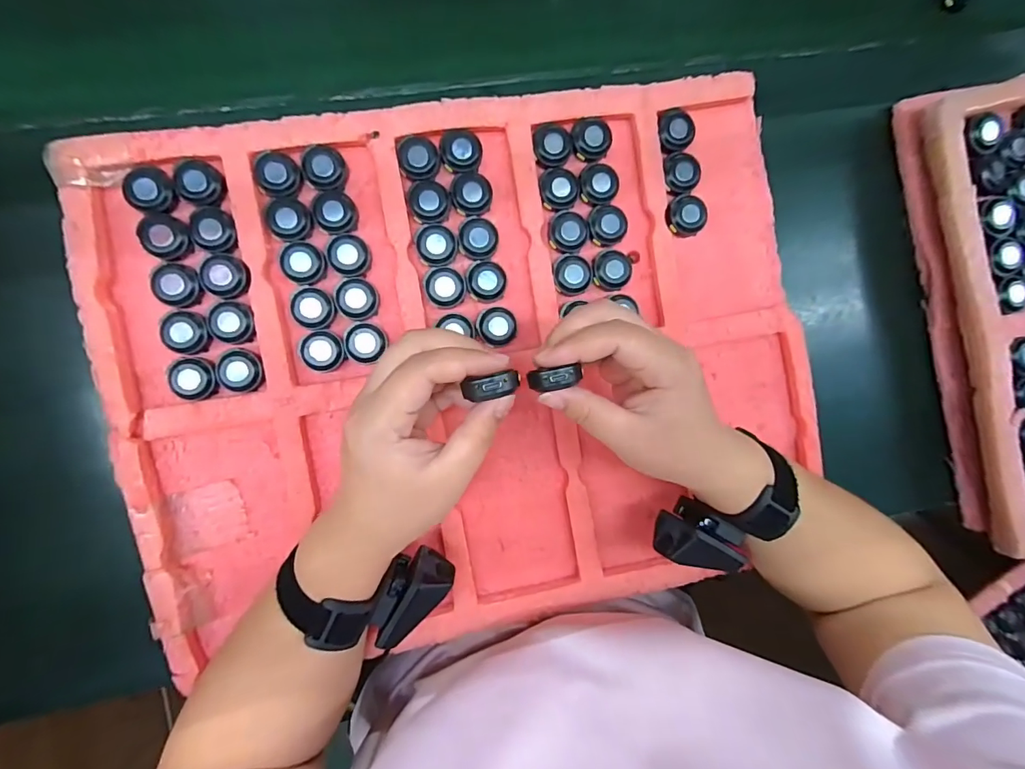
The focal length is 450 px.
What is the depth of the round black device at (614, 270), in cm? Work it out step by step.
Opposite edges: (611, 250), (611, 291)
True size ~ 3.1 cm
Size in pixels = 291 - 250 = 41 px
Depth = focal length * true size / size in pixels = 450 * 3.1 / 41 = 34.0 cm
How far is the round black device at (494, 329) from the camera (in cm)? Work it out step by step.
Opposite edges: (477, 326), (517, 326)
True size ~ 2.9 cm
Size in pixels = 517 - 477 = 40 px
Depth = focal length * true size / size in pixels = 450 * 2.9 / 40 = 32.6 cm
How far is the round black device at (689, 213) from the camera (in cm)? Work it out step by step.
Opposite edges: (686, 195), (686, 237)
True size ~ 3.2 cm
Size in pixels = 237 - 195 = 42 px
Depth = focal length * true size / size in pixels = 450 * 3.2 / 42 = 34.3 cm
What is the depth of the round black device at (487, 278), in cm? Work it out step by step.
Opposite edges: (467, 280), (506, 280)
True size ~ 2.9 cm
Size in pixels = 506 - 467 = 39 px
Depth = focal length * true size / size in pixels = 450 * 2.9 / 39 = 33.5 cm
